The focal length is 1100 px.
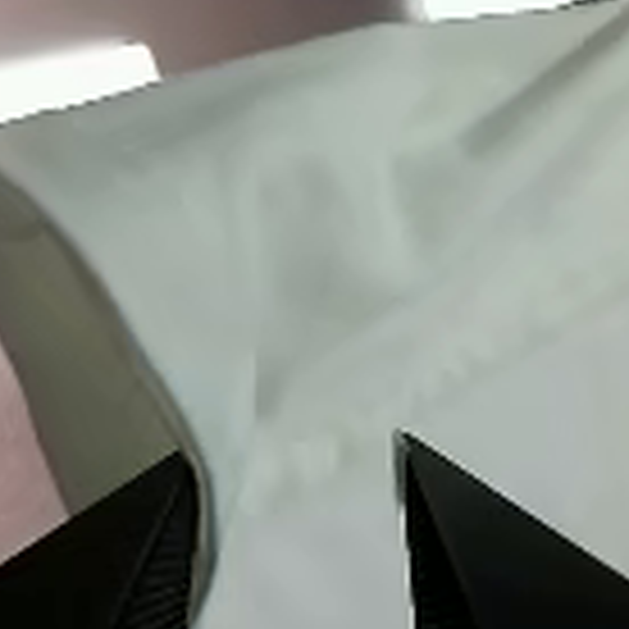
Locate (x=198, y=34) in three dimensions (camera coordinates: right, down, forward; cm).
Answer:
(-2.4, -5.9, 23.0)

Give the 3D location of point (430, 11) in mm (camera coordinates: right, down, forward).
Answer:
(29, -75, 272)

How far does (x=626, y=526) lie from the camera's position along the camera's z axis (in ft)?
1.013

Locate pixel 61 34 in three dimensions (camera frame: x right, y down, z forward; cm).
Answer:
(-4.9, -5.4, 21.1)

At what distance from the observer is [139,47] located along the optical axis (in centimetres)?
22.1

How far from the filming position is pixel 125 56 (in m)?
0.219

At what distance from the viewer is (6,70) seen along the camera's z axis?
20.5 cm

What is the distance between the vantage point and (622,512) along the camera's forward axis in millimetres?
308

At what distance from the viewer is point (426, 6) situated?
0.889 feet

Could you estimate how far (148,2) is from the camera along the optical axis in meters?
0.222

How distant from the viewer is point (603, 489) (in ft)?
0.992

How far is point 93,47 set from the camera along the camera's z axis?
0.215m
